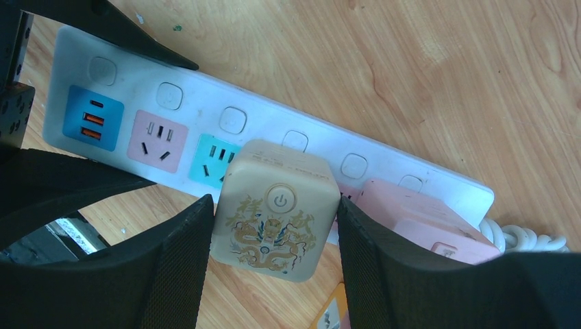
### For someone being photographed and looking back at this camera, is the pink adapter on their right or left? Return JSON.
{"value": "left"}

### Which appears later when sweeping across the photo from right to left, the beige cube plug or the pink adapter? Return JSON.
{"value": "the beige cube plug"}

